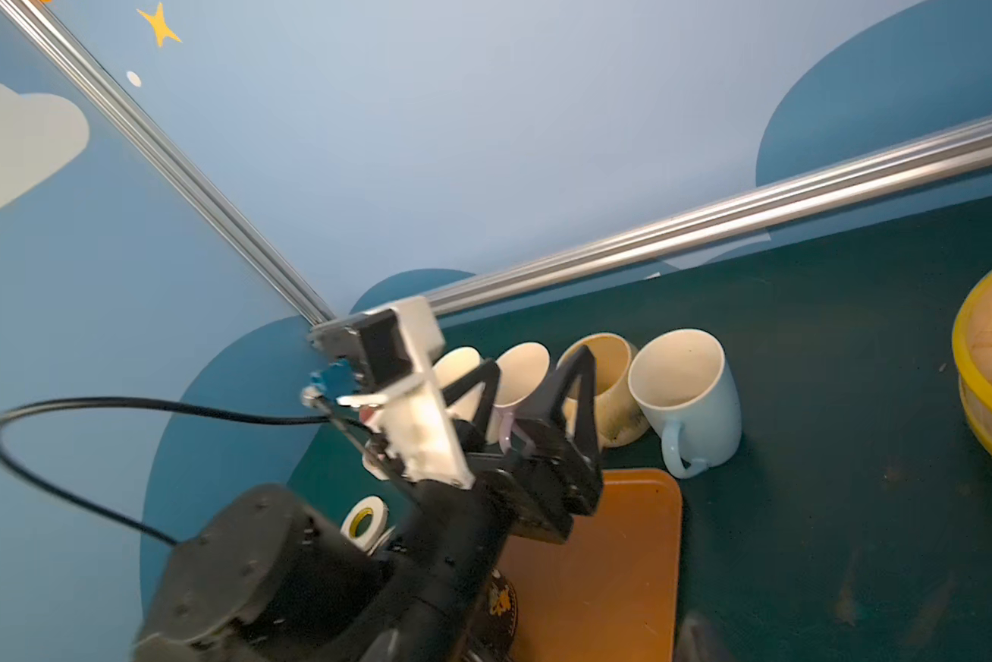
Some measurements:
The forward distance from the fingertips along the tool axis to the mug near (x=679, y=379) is 36 centimetres.
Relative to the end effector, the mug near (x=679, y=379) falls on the right.
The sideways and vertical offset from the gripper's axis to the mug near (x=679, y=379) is 15 centimetres right and 13 centimetres down.
